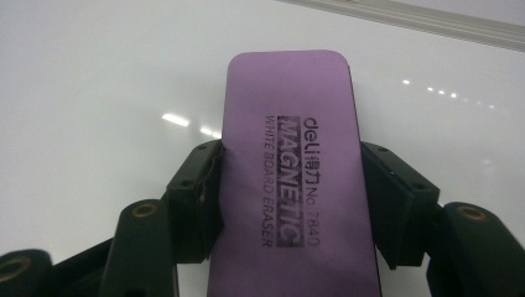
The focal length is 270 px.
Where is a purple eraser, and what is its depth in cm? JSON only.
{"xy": [294, 250], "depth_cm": 7.6}
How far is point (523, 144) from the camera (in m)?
0.12
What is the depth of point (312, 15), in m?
0.16
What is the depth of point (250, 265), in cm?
7.5
